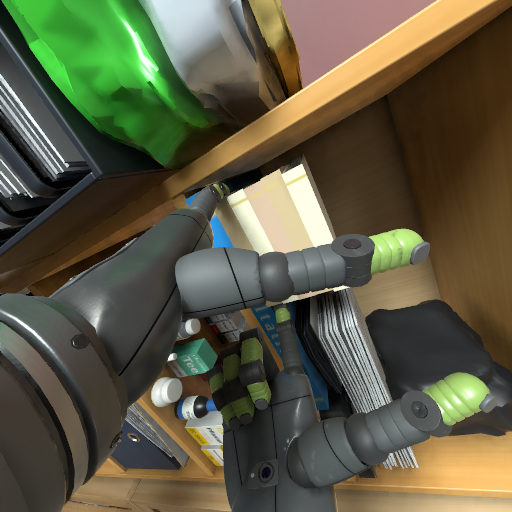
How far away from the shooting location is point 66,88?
138mm

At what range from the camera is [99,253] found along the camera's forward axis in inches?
17.22

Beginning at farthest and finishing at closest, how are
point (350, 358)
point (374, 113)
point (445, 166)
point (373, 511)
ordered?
point (374, 113) > point (373, 511) > point (445, 166) > point (350, 358)

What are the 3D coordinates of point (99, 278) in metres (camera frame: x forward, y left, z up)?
(0.073, 0.052, -0.008)

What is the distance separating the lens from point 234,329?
64.3 cm

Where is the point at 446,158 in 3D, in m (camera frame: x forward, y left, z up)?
(0.318, -0.277, 0.142)

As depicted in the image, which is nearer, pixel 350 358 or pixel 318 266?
pixel 318 266

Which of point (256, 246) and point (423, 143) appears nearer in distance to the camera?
point (256, 246)

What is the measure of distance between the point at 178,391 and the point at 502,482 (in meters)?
0.523

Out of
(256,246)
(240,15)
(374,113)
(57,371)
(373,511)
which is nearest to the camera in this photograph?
(57,371)

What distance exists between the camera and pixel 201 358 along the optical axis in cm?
45.1

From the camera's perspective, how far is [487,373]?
1.009ft

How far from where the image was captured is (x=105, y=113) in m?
0.146

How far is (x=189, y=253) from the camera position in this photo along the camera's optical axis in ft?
0.346

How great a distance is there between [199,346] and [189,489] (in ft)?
1.193

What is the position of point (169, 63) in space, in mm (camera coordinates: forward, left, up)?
(149, 59, 132)

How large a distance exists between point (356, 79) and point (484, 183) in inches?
9.36

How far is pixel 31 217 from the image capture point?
0.189 metres

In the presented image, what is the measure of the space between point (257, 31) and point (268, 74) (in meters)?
0.031

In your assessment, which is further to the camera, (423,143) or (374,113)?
(374,113)

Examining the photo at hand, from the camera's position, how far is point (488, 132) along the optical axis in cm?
22.9

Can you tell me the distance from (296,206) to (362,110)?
40.5cm

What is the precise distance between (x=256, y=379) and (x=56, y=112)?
0.702 feet
